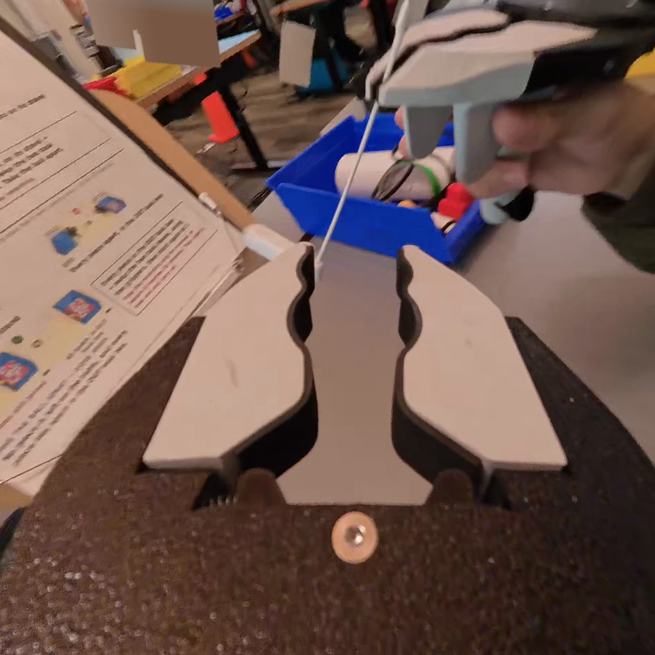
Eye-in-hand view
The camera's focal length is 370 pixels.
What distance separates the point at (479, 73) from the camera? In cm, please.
11.7 centimeters
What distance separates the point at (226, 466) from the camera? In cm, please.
6.7 centimeters
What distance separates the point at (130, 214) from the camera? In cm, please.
37.1 centimeters
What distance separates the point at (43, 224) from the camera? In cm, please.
33.2 centimeters
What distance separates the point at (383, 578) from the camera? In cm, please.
4.9 centimeters
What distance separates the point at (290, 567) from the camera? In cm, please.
5.1 centimeters
